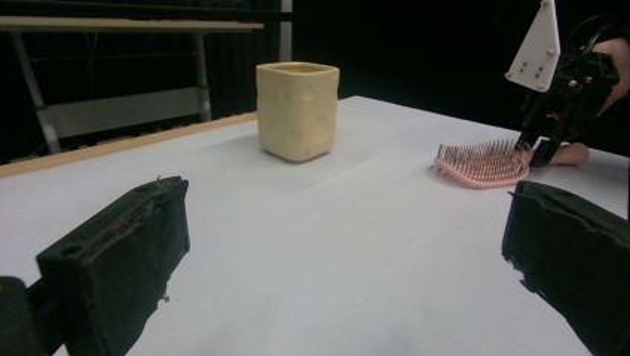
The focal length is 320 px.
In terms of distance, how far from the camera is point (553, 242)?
0.075m

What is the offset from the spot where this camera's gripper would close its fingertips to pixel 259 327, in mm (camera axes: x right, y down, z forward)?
(-43, 82, 79)

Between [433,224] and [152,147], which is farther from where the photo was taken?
[152,147]

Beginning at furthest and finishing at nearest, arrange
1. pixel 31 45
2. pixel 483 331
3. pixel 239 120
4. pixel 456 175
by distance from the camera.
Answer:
pixel 31 45 > pixel 239 120 > pixel 456 175 > pixel 483 331

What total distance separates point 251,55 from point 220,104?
439mm

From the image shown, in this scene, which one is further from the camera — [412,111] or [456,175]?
[412,111]

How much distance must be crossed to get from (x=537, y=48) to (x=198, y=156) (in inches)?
15.91

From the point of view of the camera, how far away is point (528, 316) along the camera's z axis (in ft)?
0.684

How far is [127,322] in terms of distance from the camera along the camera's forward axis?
0.067 metres

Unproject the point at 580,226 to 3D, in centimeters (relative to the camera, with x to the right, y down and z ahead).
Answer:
(5.7, 1.0, 6.8)

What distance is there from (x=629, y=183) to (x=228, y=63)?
2327 mm

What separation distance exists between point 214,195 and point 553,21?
1.256ft

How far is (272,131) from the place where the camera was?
1.314 ft

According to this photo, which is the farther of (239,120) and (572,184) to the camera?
(239,120)

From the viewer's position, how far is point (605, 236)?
0.063 m

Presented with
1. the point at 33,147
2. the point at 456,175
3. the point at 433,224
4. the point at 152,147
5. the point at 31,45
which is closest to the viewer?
the point at 433,224

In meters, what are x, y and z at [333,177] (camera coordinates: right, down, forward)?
(0.022, -0.001, 0.378)

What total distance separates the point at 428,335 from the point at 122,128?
198.5 cm

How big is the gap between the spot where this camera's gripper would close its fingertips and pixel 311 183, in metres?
0.247

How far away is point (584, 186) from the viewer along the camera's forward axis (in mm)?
387

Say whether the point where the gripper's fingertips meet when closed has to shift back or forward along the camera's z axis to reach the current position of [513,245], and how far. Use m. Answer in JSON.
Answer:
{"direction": "back", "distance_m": 0.025}

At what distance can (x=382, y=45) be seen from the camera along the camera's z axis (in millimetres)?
1317

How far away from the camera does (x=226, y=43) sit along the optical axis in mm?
2231

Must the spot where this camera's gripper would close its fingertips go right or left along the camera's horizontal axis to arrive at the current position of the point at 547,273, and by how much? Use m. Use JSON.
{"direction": "right", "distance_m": 0.047}

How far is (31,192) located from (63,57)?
168.6cm

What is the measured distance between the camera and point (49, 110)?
1.391 m

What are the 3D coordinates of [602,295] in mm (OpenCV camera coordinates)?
(58, 24, 64)
